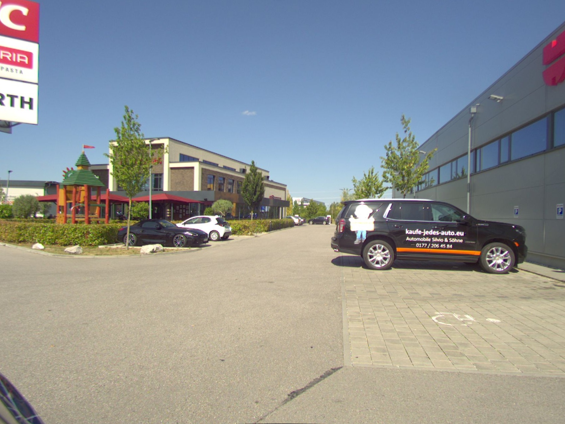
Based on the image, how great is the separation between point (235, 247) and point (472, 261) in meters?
10.6

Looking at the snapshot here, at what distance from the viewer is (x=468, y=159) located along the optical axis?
16505mm

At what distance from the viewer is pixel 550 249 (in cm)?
1026

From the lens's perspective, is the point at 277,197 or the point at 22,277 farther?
the point at 277,197

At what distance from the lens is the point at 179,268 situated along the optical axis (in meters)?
10.1

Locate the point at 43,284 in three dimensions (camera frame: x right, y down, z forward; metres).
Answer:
(-5.26, 1.56, 7.74)

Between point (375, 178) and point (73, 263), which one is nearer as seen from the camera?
point (73, 263)

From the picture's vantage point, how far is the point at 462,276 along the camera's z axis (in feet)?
28.5

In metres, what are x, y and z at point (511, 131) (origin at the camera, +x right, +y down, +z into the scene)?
(8.40, -2.87, 12.93)

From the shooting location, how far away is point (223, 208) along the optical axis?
2690 cm

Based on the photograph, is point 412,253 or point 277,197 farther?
point 277,197

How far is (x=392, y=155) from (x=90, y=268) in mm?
12196

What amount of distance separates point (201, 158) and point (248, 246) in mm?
27757

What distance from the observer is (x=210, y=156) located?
149 feet

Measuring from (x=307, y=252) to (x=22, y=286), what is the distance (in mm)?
9354

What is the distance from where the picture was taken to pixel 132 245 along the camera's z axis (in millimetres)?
16362

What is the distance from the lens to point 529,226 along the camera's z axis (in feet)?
37.3

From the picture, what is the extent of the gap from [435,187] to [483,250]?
14366 millimetres

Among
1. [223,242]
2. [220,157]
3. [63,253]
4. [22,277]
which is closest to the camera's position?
[22,277]

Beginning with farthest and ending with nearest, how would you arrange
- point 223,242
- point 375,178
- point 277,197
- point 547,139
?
point 277,197 > point 375,178 > point 223,242 > point 547,139

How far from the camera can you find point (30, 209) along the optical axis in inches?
995

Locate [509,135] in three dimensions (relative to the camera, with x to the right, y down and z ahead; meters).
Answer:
(8.49, -2.77, 13.16)

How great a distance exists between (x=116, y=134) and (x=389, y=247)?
11.8 m
